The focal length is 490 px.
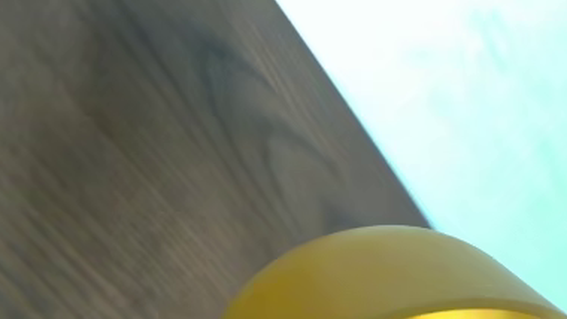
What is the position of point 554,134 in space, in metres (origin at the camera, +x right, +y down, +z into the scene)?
(0.211, -0.018, 0.419)

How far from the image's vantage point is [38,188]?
0.281m

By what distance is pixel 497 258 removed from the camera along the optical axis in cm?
55.2

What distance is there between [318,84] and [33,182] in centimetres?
27.6

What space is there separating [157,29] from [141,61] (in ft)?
0.102

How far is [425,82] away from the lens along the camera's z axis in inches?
17.22

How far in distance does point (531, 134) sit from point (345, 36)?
0.171 metres

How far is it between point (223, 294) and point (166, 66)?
178 mm

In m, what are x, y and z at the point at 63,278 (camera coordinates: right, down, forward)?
(-0.138, 0.074, 0.283)

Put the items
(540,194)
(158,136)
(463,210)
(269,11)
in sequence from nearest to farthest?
(158,136), (269,11), (540,194), (463,210)

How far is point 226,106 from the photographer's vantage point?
1.280 ft

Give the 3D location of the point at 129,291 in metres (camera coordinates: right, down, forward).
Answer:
(-0.104, 0.089, 0.312)

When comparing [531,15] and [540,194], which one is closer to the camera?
[531,15]

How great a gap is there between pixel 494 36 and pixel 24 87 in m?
0.329

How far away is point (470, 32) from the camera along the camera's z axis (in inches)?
15.31

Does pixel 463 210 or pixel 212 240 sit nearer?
pixel 212 240

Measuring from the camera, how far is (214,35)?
1.288 feet

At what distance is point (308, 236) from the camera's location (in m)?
0.433

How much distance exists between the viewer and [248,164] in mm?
398

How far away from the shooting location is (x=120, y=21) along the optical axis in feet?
1.104

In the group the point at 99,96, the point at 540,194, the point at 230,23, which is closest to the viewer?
the point at 99,96

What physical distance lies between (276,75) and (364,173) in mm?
138

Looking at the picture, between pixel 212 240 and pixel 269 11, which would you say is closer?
pixel 212 240
